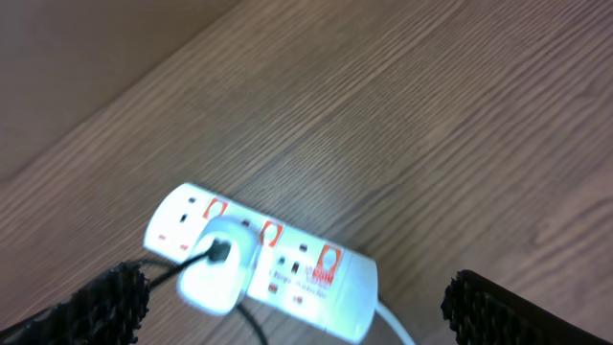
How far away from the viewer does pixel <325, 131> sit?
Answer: Pixel <325, 131> sits about 310 millimetres away.
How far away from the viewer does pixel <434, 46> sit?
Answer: Pixel <434, 46> sits about 320 millimetres away.
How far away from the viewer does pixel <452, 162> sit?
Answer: Pixel <452, 162> sits about 292 millimetres away.
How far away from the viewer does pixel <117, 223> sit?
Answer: Pixel <117, 223> sits about 309 millimetres away.
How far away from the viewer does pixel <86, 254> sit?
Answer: Pixel <86, 254> sits about 305 millimetres away.
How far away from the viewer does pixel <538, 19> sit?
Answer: Pixel <538, 19> sits about 316 millimetres away.
